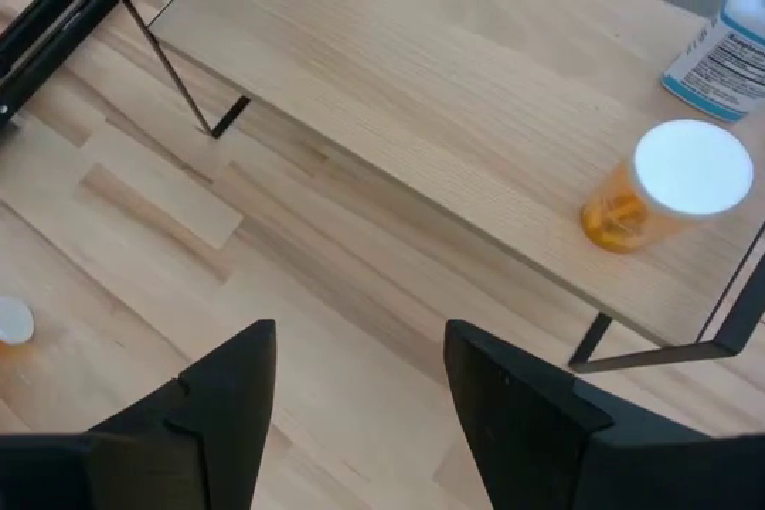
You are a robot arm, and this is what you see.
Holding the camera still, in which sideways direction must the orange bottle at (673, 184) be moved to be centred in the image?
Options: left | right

left

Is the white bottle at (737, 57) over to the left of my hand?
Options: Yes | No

No

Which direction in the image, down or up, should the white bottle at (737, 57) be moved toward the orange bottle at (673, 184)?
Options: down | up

down

